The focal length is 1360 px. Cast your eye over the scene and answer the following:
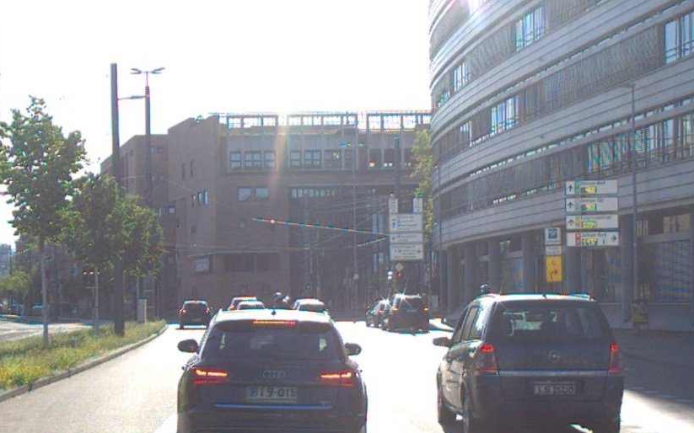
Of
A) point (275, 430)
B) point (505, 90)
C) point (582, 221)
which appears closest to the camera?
point (275, 430)

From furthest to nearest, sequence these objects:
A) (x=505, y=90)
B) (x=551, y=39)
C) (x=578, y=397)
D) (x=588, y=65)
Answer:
(x=505, y=90), (x=551, y=39), (x=588, y=65), (x=578, y=397)

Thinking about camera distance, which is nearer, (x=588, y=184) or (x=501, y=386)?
(x=501, y=386)

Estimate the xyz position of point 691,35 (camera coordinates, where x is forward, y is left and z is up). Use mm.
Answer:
(46675, -11604, 5802)

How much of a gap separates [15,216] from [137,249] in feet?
75.6

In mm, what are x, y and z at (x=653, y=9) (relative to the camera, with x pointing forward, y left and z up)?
(49241, -10927, 6997)

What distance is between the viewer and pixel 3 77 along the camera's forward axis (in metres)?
23.2

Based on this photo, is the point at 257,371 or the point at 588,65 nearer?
the point at 257,371

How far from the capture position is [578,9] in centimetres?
5646

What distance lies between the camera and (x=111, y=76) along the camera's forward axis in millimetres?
49468

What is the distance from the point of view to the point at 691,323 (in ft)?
155

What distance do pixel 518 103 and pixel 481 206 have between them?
7.56 metres

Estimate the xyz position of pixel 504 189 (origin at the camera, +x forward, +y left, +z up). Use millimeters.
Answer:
(66280, -7626, 1239)

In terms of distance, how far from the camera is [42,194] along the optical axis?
3295 centimetres

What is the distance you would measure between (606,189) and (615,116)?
5980mm

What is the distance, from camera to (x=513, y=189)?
211 feet

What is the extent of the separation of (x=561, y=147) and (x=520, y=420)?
44673 mm

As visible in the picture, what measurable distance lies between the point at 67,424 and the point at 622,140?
38105 millimetres

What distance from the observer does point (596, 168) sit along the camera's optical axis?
54523 millimetres

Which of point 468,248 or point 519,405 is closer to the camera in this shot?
point 519,405

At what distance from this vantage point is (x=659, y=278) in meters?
51.3

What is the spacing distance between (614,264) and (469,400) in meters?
41.3

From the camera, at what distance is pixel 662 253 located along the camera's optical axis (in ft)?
168
